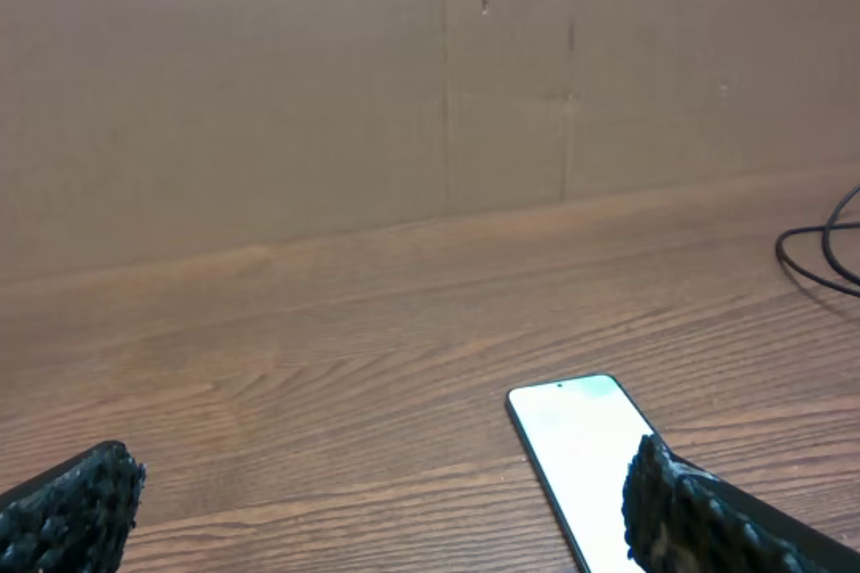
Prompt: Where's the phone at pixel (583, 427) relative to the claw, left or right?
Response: right

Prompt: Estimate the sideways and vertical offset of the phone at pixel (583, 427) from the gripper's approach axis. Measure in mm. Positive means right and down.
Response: 121, 145

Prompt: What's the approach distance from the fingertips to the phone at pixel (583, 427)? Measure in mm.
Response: 177

